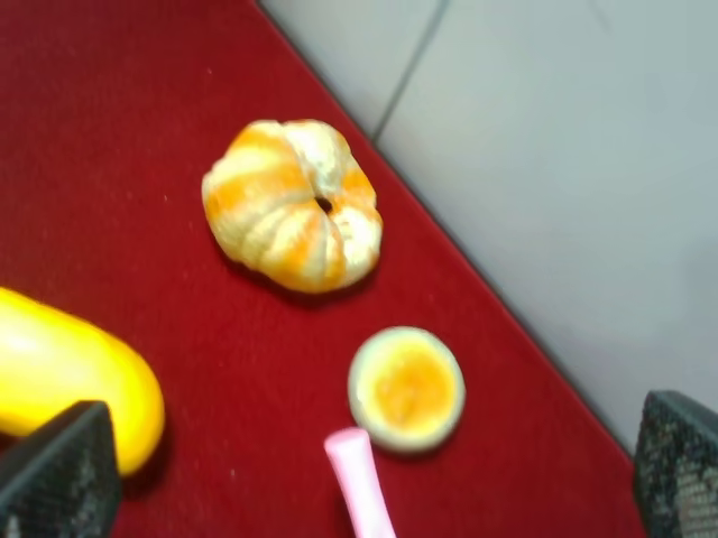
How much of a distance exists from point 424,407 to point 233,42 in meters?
0.27

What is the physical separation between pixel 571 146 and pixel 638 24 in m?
0.07

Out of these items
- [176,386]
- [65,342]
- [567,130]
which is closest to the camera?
[65,342]

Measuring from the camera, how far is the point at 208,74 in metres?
0.44

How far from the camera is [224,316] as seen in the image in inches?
15.39

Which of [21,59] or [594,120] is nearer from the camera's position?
[594,120]

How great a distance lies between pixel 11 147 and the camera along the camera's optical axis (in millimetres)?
390

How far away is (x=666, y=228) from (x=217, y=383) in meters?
0.24

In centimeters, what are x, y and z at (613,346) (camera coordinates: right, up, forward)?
(14.8, -4.5, 40.3)

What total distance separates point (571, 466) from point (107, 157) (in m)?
0.33

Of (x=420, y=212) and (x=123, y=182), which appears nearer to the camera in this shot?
(x=123, y=182)

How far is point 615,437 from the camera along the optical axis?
440 millimetres

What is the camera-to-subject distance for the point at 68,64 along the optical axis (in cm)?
41.6

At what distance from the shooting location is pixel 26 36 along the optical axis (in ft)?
1.36

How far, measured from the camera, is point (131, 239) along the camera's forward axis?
15.40 inches

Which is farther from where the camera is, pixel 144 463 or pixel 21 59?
pixel 21 59

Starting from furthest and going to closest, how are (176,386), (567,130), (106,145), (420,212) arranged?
(420,212) > (106,145) > (176,386) > (567,130)

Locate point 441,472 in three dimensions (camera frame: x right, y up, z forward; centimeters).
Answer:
(4.6, -11.7, 39.6)

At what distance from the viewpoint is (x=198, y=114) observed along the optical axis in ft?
1.40

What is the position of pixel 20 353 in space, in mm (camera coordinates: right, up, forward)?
(-150, -37, 304)

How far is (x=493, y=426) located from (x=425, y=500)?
6.1cm

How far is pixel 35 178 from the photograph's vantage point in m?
0.39

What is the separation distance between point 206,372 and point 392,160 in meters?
0.19
